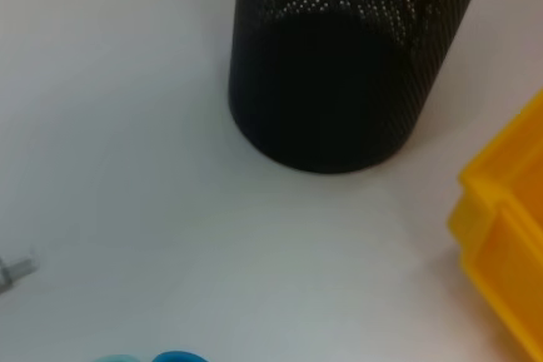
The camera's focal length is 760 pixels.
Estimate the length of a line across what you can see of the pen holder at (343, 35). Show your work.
Real span ≈ 7.6 cm
Opposite edges: (232, 63), (441, 63)
Span in the image = 441 − 232 = 209 px
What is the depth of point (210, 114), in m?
0.315
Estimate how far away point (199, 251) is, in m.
0.284
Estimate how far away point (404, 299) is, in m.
0.277
